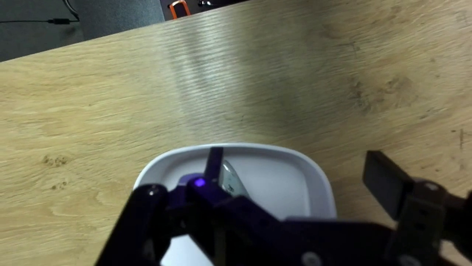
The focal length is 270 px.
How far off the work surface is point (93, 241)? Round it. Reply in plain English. Relative to the work surface, the height of point (93, 241) is 0 cm.
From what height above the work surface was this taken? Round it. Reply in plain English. The lens's height over the work surface is 29 cm.
